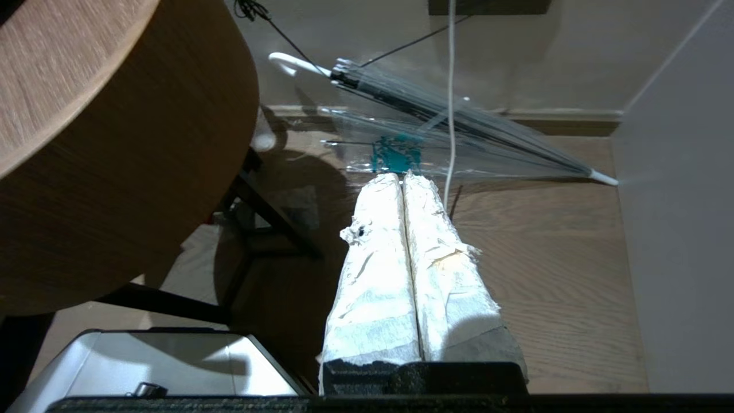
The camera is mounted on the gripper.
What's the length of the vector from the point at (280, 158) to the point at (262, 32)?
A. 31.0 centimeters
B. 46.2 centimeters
A.
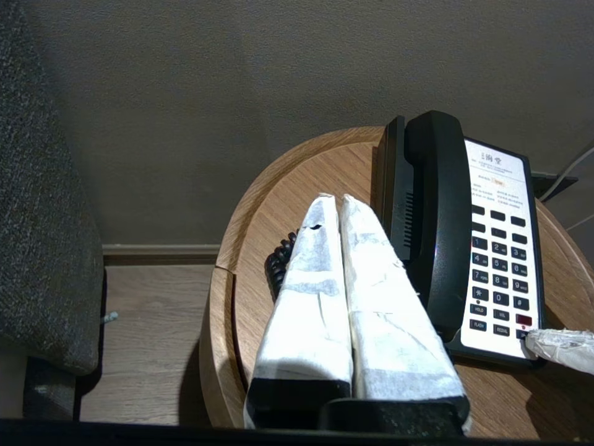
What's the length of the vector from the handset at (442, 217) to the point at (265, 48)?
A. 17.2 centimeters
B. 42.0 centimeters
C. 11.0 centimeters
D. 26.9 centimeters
D.
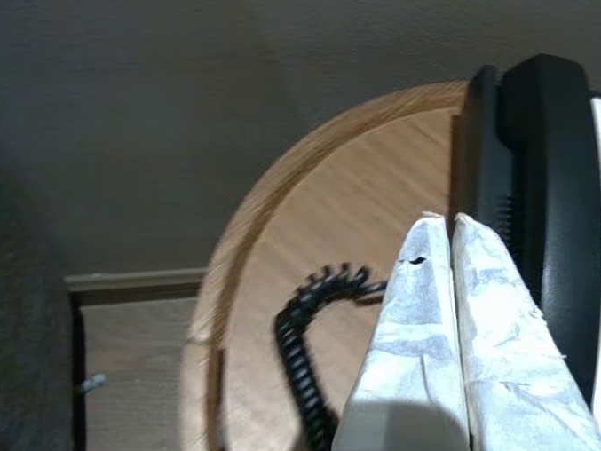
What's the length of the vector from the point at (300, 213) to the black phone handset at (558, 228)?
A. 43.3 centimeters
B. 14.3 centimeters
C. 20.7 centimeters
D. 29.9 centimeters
B.
